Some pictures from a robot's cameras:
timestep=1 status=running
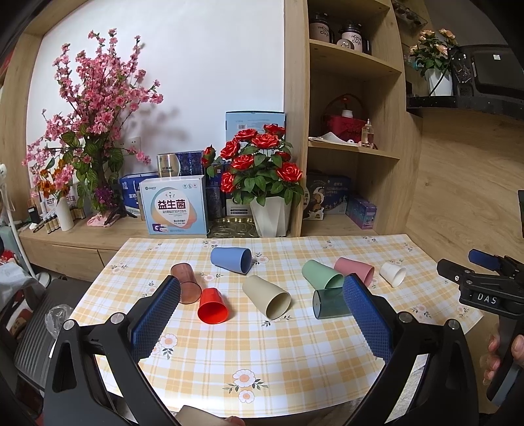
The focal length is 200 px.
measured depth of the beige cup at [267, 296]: 0.387 m
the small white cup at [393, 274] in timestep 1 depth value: 0.459 m
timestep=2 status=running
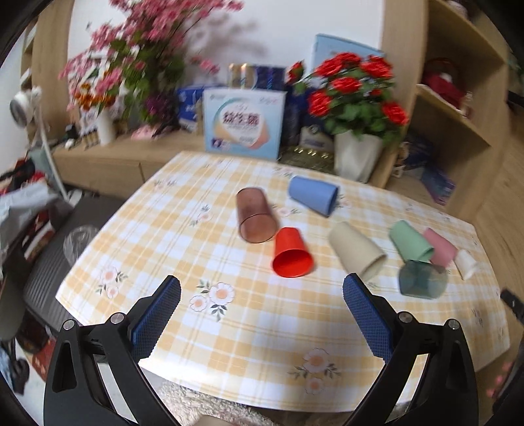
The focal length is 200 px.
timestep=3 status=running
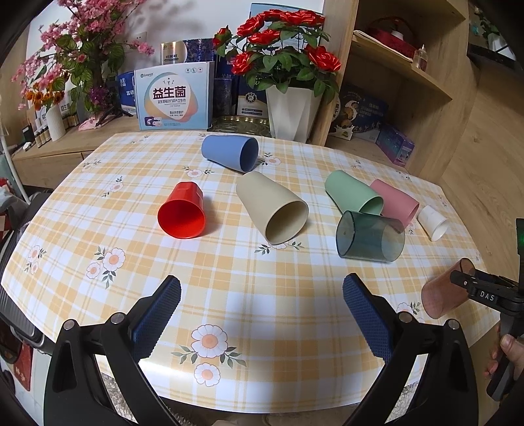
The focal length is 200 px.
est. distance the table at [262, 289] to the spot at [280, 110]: 0.468 m
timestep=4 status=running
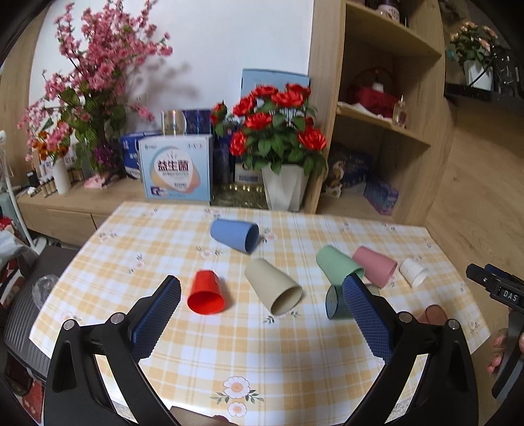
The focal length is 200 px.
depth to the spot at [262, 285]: 0.338 m
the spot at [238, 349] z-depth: 0.274 m
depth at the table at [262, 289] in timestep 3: 0.230 m
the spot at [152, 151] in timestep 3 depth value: 0.426 m
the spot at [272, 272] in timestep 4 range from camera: 0.350 m
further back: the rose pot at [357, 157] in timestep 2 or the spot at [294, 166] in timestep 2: the spot at [294, 166] in timestep 2
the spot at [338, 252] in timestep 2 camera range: 0.338 m
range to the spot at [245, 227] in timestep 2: 0.332 m
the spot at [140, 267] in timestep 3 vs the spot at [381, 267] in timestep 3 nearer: the spot at [140, 267] in timestep 3
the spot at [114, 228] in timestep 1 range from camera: 0.823 m
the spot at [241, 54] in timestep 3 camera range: 0.380 m
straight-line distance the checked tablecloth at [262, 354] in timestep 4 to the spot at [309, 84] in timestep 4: 0.862 m
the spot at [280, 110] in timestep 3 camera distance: 0.499 m
